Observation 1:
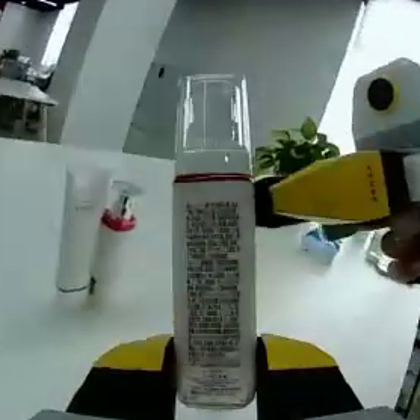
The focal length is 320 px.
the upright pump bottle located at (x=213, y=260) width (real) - 2.6 centimetres.
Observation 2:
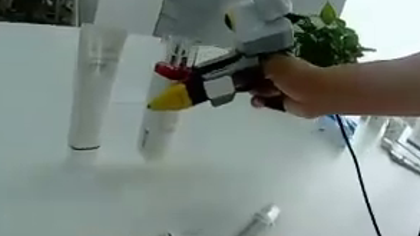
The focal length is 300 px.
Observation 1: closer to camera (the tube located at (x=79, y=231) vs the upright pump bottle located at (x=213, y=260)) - The upright pump bottle.
